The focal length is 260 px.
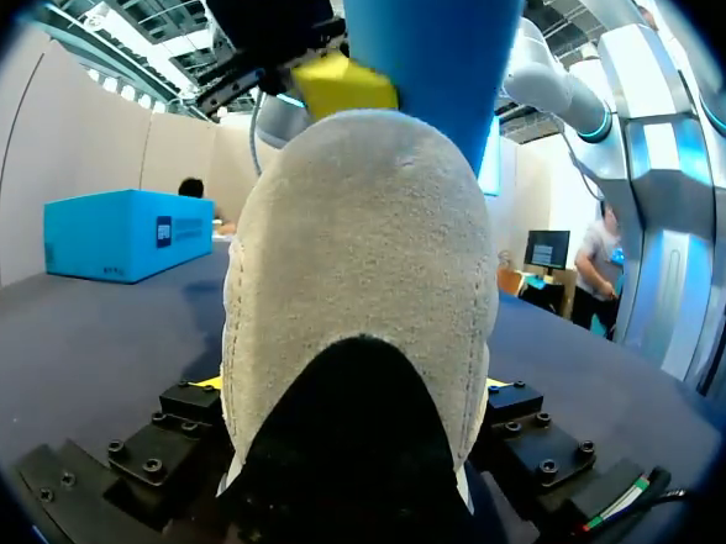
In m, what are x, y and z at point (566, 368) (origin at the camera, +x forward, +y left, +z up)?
(0.171, -0.185, -0.087)

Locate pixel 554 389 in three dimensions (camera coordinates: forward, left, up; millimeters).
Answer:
(143, -146, -88)

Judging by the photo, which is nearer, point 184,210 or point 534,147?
point 184,210

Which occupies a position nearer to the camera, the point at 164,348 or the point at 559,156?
the point at 164,348

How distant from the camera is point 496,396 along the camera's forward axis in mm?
70

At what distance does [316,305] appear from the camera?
52 millimetres

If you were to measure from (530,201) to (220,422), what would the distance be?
2.961 m

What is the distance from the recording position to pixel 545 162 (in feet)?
7.385

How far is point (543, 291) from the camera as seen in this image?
194.5cm

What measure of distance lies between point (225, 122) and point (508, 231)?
10.092 feet

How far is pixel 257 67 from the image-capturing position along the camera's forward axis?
4.10 inches

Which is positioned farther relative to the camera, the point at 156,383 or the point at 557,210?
the point at 557,210

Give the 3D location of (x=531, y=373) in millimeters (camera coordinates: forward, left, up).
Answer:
(170, -139, -82)

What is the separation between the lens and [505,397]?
0.226ft

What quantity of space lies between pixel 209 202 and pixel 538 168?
3027 mm

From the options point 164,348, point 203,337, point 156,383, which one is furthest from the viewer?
point 203,337

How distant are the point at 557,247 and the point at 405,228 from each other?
2.579 meters

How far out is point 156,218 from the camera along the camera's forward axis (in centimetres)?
32.8

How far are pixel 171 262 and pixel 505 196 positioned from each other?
2616 millimetres

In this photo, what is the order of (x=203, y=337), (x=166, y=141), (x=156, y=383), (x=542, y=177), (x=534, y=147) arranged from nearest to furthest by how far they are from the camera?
(x=156, y=383) < (x=203, y=337) < (x=166, y=141) < (x=542, y=177) < (x=534, y=147)

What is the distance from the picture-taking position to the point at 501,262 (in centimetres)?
171.9

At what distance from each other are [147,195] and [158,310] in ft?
0.698

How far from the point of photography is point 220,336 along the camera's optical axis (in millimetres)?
194
